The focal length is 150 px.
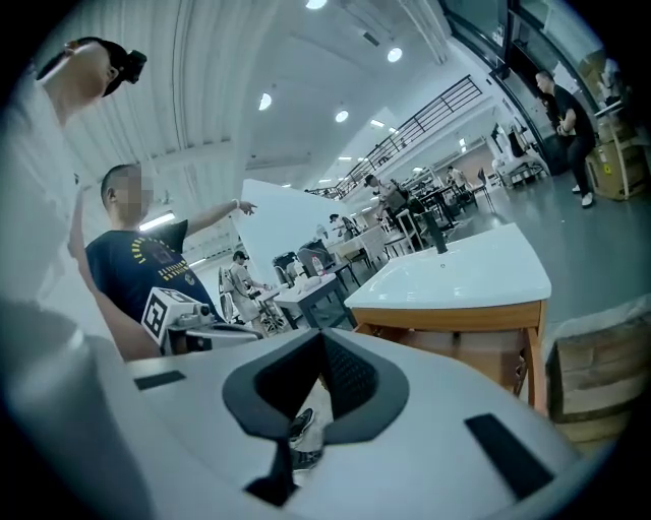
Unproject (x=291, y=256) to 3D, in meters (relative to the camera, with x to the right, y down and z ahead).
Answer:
(-0.709, 0.007, 3.370)

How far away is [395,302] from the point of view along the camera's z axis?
40.5 cm

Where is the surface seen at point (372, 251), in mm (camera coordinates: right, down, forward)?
(702, -68, 2137)

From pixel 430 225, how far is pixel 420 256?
14.9 cm

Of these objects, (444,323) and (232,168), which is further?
(232,168)

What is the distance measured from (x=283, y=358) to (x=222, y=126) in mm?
2375

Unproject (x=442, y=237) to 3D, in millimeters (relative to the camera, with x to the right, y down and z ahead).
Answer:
(483, -77, 530)

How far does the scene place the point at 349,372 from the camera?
7.3 centimetres

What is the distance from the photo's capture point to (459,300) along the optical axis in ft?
0.85

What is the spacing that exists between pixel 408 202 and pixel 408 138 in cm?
397.7

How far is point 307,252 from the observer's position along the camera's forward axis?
65.54 inches

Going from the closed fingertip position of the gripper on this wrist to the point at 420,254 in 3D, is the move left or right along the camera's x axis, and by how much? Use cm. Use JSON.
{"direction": "right", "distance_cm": 45.4}

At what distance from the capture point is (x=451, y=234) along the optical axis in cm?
212.5

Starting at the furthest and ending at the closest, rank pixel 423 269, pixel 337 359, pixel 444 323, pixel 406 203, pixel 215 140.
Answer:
pixel 406 203 → pixel 215 140 → pixel 423 269 → pixel 444 323 → pixel 337 359

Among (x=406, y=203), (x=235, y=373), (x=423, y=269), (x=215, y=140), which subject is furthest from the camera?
(x=406, y=203)

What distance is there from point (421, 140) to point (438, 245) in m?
5.79

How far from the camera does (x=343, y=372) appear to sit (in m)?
0.08

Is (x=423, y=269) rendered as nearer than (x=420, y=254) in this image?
Yes

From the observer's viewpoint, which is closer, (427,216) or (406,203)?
(427,216)

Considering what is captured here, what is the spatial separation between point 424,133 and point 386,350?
20.887 ft

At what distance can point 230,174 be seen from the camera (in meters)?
2.07

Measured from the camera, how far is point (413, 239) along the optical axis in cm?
178.9

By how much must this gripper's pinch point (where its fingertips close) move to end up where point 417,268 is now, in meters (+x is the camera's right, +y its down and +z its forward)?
(0.362, -0.006, 0.423)

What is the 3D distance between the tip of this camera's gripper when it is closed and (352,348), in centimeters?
3.9

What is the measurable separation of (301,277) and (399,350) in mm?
1502

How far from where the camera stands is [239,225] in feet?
10.08

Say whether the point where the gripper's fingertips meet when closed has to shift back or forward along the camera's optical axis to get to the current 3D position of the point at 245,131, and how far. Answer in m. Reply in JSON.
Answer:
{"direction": "forward", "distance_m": 1.288}
